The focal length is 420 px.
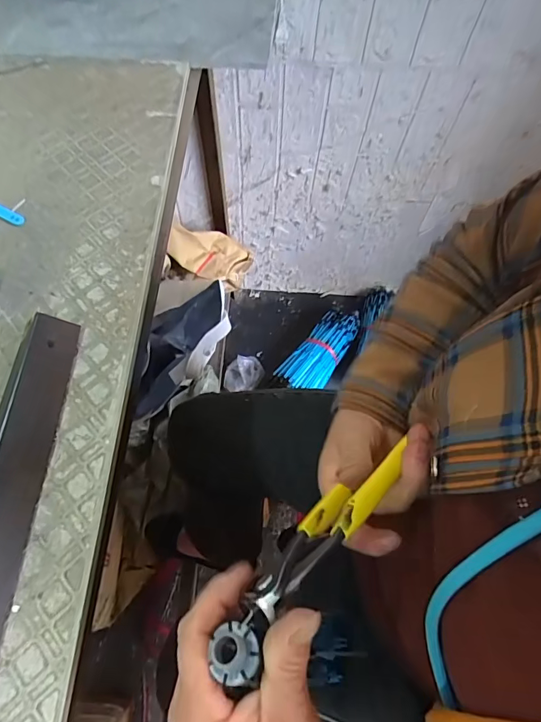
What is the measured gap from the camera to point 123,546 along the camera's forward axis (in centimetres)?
94.2

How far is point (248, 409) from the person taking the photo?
20.76 inches

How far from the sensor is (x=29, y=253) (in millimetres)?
387

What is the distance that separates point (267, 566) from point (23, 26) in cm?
106.2

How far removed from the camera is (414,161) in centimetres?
80.7

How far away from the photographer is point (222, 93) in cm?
70.8

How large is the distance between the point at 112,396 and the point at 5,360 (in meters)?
0.098

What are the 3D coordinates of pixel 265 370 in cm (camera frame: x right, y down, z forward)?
(-1.4, 2.4, 114.2)

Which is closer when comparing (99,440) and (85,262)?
(99,440)

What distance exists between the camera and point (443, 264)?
0.358m

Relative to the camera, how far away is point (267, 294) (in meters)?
1.255

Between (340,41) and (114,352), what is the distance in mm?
578

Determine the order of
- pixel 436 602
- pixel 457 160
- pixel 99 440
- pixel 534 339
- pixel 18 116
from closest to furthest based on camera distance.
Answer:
pixel 534 339
pixel 436 602
pixel 99 440
pixel 18 116
pixel 457 160

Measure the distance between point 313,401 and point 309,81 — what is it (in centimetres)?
53.0

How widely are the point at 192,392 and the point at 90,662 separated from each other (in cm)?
58.3

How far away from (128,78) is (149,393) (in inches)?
21.93

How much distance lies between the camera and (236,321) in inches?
48.02

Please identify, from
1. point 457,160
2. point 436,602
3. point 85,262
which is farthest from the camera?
point 457,160

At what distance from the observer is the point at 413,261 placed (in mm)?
1112

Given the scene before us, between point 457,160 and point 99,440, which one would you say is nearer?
point 99,440

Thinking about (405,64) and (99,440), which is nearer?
(99,440)

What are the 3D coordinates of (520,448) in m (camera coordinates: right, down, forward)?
(0.123, 0.043, 0.210)

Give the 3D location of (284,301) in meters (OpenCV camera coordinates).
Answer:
(0.042, -0.178, 1.247)
